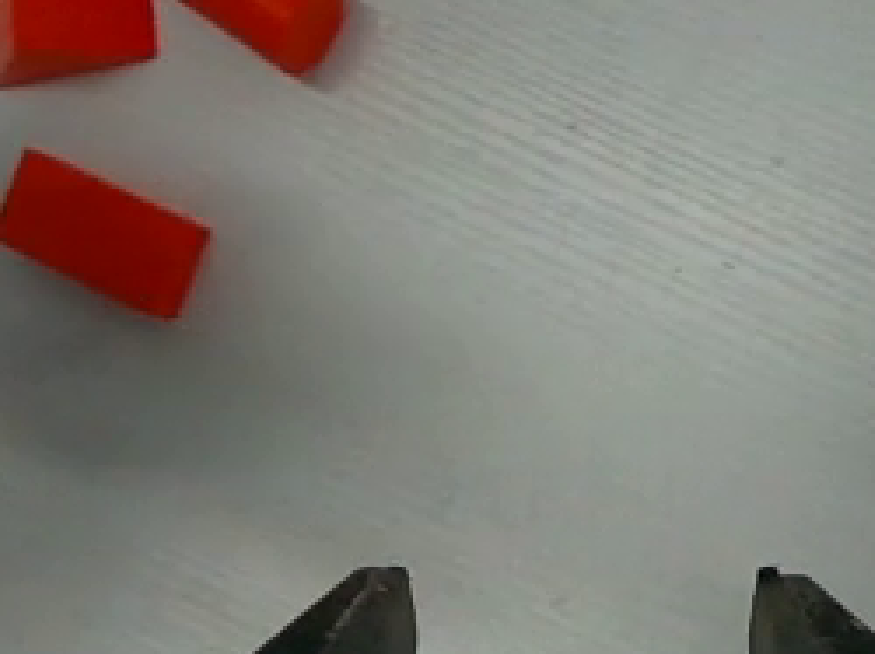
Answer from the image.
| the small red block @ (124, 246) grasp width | 2.4 cm |
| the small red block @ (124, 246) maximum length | 5.2 cm |
